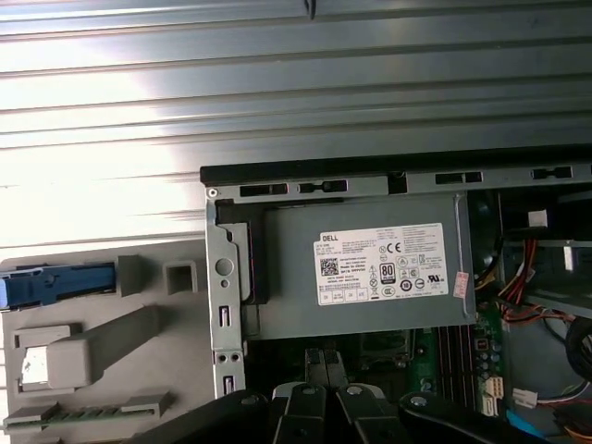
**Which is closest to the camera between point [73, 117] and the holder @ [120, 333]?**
the holder @ [120, 333]

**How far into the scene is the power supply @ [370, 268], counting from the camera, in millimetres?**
approximately 216 millimetres

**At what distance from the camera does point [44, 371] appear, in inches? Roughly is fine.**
approximately 14 inches

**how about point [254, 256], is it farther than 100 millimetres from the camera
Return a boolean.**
true

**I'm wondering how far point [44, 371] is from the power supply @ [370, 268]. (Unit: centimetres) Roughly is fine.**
approximately 34 centimetres

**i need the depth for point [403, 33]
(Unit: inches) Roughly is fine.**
approximately 15 inches

